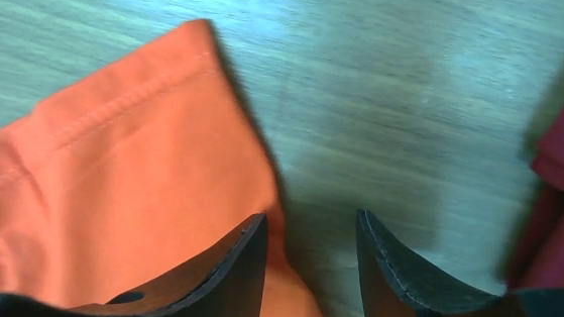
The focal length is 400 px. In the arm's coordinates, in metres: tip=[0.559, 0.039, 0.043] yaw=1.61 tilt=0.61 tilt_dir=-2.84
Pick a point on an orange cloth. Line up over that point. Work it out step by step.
Orange cloth: pixel (128, 171)
Spot straight below the gripper: (316, 209)
Offset right in the image: about -0.078 m
Offset up in the image: about 0.015 m
Image right, in the arm's axes = (cos(yaw), sin(yaw)) = (cos(1.61), sin(1.61)) = (-0.039, 0.999)
Image up, in the arm's axes = (-sin(yaw), cos(yaw)) = (-0.999, -0.039)
Move = offset right * image right + offset up * image up = -0.078 * (-0.039, 0.999) + 0.015 * (-0.999, -0.039) = (-0.012, -0.079) m
Target = tip + move = (0.559, 0.039) + (-0.012, -0.079) = (0.547, -0.040) m
Distance to move = sqrt((-0.012)^2 + (-0.079)^2) = 0.080 m
Lined up to begin with (within 0.02 m)? 0.080 >= 0.02, so no
